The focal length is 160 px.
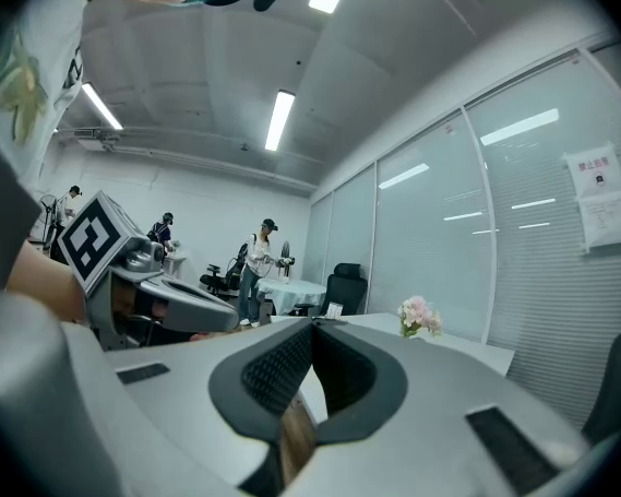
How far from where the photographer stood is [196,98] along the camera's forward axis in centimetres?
203.5

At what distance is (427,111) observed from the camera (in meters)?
1.075

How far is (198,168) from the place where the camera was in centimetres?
320.0

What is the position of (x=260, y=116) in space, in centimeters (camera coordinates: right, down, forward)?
(-99.2, -256.8, 257.0)

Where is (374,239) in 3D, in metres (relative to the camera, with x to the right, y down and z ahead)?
(0.698, -0.089, 1.712)

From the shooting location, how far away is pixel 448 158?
946 millimetres

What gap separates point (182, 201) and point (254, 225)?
179.2 cm

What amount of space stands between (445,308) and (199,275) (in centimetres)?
406.7

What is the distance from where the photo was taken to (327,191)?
3.047 meters

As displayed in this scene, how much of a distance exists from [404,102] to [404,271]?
190.8cm

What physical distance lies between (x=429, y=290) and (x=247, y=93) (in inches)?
145.84

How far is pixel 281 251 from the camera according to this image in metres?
3.796

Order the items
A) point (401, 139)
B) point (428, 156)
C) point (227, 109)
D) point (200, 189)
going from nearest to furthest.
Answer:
point (428, 156), point (401, 139), point (227, 109), point (200, 189)

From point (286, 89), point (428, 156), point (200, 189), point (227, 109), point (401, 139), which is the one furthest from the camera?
point (200, 189)

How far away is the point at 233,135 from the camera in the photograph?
123.32 inches

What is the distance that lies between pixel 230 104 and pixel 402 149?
3.103 m

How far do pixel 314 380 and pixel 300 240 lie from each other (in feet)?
11.618

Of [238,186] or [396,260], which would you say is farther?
[238,186]

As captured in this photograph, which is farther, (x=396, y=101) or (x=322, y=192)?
(x=322, y=192)

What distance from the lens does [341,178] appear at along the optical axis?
102.52 inches

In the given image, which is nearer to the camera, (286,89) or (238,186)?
(286,89)

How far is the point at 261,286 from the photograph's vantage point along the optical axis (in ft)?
6.778

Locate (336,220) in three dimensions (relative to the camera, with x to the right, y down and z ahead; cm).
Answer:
(42.7, -46.0, 262.0)
